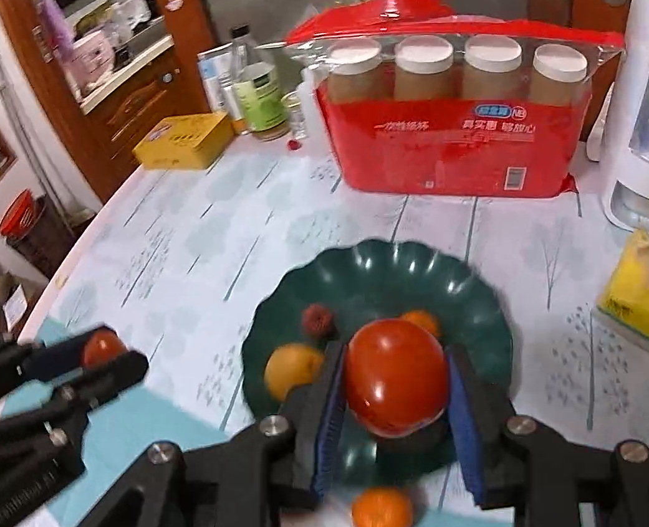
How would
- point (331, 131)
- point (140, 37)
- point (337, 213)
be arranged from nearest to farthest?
point (331, 131)
point (337, 213)
point (140, 37)

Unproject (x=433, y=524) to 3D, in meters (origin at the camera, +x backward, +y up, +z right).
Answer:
(-0.239, -0.206, 0.075)

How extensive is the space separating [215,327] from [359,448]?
0.672 ft

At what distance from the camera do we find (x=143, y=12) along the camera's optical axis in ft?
4.323

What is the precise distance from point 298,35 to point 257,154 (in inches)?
10.89

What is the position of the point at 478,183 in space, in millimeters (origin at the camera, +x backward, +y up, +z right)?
(-405, 93, 175)

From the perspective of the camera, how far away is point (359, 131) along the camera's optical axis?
0.378 metres

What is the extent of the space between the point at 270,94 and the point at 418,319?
1.385 ft

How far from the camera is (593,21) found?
0.326m

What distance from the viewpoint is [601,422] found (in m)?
0.240

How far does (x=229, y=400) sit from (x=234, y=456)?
0.303 meters

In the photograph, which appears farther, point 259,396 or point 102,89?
point 102,89

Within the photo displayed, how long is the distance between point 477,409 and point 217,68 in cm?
69.1

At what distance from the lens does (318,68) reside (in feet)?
1.119

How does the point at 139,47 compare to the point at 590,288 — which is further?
the point at 139,47

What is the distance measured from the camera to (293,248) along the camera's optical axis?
0.446 m

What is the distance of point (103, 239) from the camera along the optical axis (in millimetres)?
570

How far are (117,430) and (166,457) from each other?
378 millimetres

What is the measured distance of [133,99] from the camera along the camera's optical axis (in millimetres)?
1318

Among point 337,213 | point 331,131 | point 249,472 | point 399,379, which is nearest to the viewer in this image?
point 249,472

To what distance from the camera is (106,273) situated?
20.21 inches

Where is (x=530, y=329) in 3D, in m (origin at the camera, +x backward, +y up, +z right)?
(-0.313, -0.063, 0.189)
